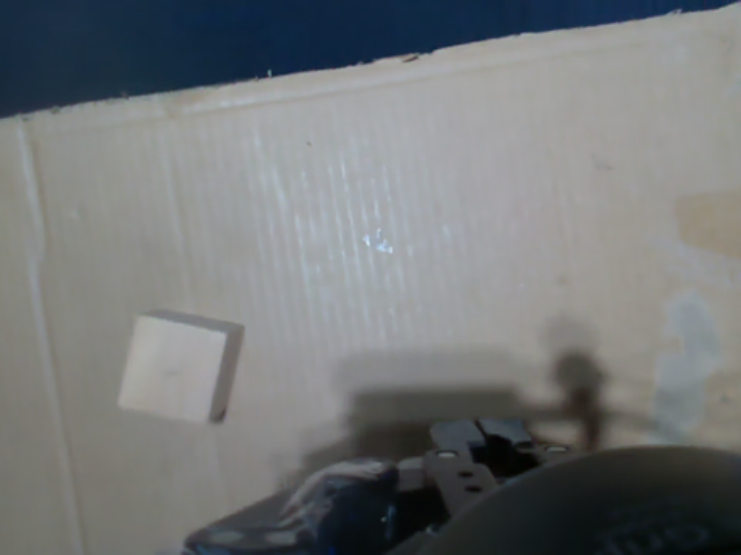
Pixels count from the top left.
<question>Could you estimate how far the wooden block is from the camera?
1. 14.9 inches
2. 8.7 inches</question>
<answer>1.</answer>
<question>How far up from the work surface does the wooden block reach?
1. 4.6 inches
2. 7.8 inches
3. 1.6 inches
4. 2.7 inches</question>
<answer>3.</answer>
